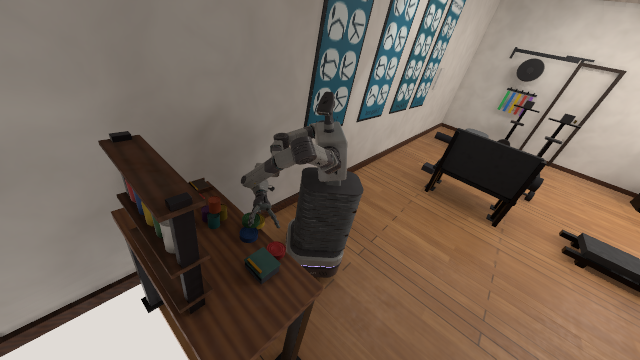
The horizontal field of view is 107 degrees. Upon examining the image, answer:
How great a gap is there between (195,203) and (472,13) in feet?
19.352

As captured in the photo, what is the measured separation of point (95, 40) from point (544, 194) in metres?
6.127

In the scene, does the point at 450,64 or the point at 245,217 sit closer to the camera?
the point at 245,217

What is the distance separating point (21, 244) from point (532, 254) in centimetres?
433.4

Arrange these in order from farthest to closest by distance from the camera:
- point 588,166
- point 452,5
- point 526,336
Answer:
point 588,166 > point 452,5 > point 526,336

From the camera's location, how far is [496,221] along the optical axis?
3107 millimetres

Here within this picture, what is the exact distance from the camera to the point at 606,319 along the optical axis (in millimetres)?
2220

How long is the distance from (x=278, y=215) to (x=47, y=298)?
5.430 feet

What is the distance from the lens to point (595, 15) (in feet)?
15.421

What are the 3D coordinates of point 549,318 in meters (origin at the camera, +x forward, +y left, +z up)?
(2.109, -2.043, -1.233)

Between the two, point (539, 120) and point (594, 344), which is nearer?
point (594, 344)

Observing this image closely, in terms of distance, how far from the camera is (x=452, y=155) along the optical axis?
127.53 inches

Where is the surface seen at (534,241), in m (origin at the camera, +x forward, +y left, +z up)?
(3.048, -2.761, -0.791)

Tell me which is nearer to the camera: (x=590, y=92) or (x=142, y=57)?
(x=142, y=57)

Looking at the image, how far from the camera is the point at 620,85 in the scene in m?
4.767

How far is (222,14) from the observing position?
4.268 feet

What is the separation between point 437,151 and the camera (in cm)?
517.8

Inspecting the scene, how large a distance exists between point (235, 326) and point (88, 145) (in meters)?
1.100

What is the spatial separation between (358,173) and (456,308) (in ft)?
6.945

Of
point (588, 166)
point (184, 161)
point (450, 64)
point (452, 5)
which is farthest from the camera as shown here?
point (588, 166)

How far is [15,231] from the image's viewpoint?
1088 mm

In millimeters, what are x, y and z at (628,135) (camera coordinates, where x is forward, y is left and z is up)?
(4896, -6376, 920)

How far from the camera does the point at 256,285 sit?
100.6cm
